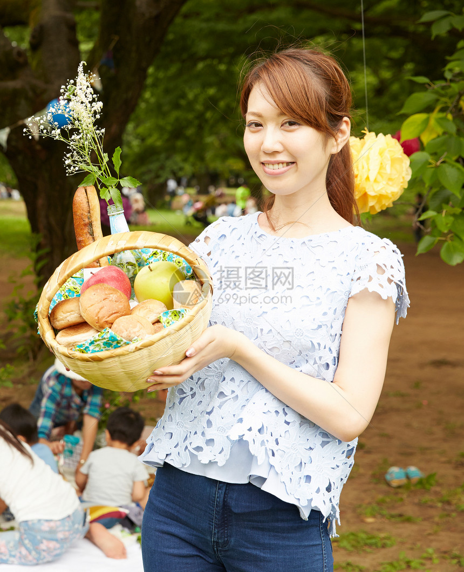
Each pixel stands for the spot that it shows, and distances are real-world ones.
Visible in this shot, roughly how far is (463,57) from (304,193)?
5.44ft

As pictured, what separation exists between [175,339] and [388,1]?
7.31 meters

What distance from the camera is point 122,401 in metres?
4.29

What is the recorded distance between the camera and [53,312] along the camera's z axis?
1248 mm

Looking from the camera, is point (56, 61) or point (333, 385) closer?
point (333, 385)

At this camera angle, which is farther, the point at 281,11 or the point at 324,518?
the point at 281,11

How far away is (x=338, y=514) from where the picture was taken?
133 centimetres

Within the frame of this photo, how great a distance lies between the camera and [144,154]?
9.70m

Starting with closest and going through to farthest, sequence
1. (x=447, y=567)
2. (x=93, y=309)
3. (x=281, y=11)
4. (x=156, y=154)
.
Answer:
(x=93, y=309), (x=447, y=567), (x=281, y=11), (x=156, y=154)

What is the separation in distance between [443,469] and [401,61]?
516cm

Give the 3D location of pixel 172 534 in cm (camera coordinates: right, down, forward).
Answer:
(-13, 55, 132)

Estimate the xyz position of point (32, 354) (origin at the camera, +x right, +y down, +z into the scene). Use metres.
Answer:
(-1.91, 0.66, 5.71)

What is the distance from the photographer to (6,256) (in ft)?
45.3

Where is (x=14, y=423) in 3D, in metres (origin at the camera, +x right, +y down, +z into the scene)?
(-1.18, 0.75, 3.24)

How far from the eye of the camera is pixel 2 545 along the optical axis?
2709 millimetres

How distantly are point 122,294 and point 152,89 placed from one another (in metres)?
7.17

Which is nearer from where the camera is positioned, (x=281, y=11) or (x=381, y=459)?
(x=381, y=459)

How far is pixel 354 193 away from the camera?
1634 mm

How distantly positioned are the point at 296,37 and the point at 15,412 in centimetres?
257

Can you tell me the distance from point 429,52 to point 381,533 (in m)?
5.14

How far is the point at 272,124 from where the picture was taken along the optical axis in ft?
4.19

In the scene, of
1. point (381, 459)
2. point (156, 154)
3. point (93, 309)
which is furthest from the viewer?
point (156, 154)

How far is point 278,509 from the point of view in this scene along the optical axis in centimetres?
125
